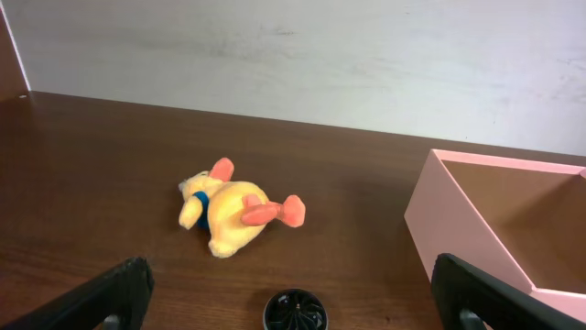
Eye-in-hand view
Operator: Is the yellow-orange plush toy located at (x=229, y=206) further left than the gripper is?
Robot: Yes
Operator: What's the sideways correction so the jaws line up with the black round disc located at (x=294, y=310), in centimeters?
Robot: 0.3 centimetres to the right
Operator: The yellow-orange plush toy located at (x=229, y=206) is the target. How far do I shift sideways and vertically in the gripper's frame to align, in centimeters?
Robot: 6.1 centimetres to the left, then 9.4 centimetres down
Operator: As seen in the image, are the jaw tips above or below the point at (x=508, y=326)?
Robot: Above
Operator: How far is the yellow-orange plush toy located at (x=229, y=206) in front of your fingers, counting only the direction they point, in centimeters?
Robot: 17.6 centimetres
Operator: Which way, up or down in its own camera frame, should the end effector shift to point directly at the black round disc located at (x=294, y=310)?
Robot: Down
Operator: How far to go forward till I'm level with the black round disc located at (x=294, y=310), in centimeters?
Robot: 9.4 centimetres
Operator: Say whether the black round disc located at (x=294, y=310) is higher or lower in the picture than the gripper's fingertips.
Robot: Lower
